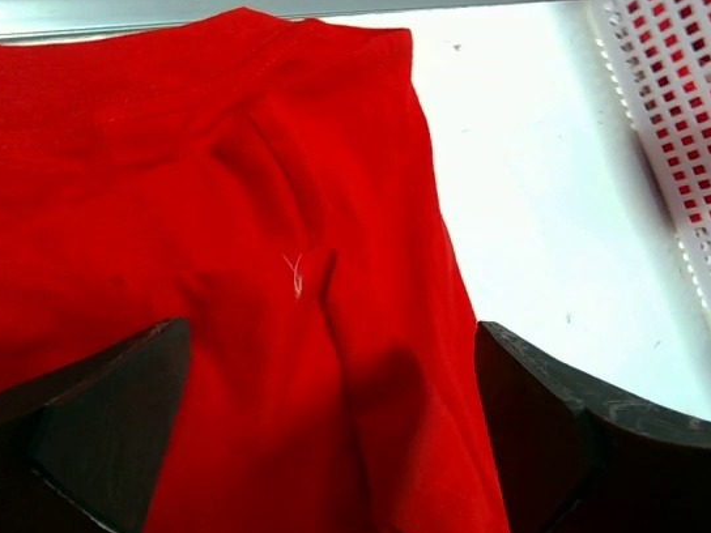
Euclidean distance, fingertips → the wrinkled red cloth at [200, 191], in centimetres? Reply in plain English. The distance from the fingertips to the wrinkled red cloth at [200, 191] is 6.5 cm.
